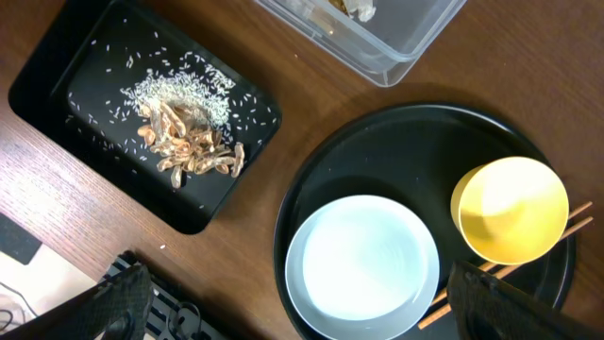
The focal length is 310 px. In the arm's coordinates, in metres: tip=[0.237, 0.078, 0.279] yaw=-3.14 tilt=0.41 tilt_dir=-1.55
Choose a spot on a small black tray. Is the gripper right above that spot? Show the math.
Small black tray: at (399, 156)
Spot straight below the gripper: (304, 186)
Offset right in the picture ≈ 0.118 m
Offset up in the picture ≈ 0.040 m
Picture right, in the arm's axes = (cos(yaw), sin(yaw)) = (cos(-3.14), sin(-3.14)) = (-1.000, -0.002)
Picture up, in the arm's axes = (-sin(yaw), cos(yaw)) = (0.002, -1.000)
Move = offset right × picture right + offset up × picture up = 0.118 × (-1.000, -0.002) + 0.040 × (0.002, -1.000) = (-0.118, -0.040) m
New position = tip + move = (0.237, 0.078) + (-0.118, -0.040) = (0.119, 0.038) m
Distance to move = √((-0.118)² + (-0.040)²) = 0.125 m
Lined up (within 0.02 m)? 0.125 ≥ 0.02, so no
